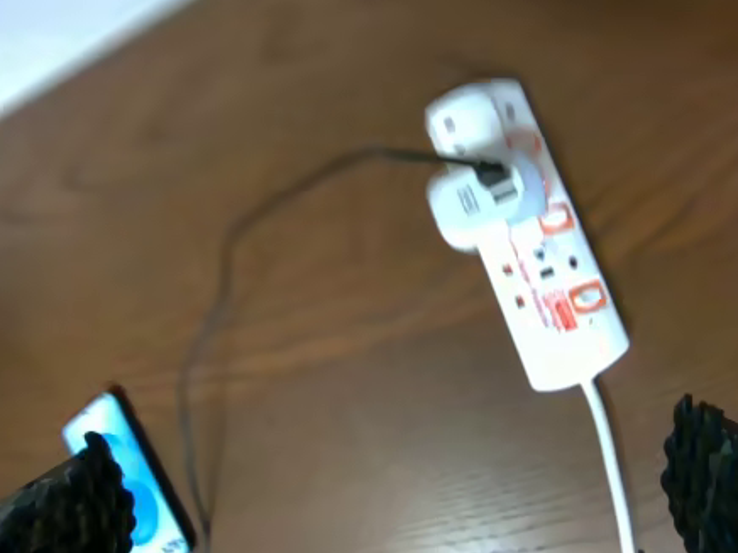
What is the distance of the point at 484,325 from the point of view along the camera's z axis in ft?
1.27

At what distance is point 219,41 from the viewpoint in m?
0.48

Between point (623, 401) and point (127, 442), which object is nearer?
point (623, 401)

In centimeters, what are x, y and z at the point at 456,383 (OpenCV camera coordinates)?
(6.2, 7.6, 39.1)

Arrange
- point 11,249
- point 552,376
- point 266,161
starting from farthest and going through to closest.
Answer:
point 11,249, point 266,161, point 552,376

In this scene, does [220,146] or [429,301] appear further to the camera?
[220,146]

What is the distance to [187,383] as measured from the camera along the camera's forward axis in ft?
1.55

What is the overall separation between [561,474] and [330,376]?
0.18m

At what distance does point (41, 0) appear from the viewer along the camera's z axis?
459mm

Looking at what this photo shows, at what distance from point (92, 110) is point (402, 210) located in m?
0.33

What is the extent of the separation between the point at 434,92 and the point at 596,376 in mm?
234

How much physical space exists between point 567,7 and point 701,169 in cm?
14.5

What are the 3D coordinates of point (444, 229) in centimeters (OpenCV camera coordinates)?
(4.8, -3.0, 34.8)

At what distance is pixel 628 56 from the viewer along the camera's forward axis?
1.194 feet

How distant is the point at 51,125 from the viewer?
1.799 ft

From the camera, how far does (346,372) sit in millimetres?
421

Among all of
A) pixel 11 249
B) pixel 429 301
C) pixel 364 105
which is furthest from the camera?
pixel 11 249

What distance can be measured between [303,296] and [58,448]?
29.4cm

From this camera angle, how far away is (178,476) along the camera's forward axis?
1.541ft

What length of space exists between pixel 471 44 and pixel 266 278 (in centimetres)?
24.0

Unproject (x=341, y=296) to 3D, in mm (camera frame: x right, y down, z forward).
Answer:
(-21, 16, 427)

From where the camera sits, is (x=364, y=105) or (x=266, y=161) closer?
(x=364, y=105)

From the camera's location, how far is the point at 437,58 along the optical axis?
41.1 centimetres
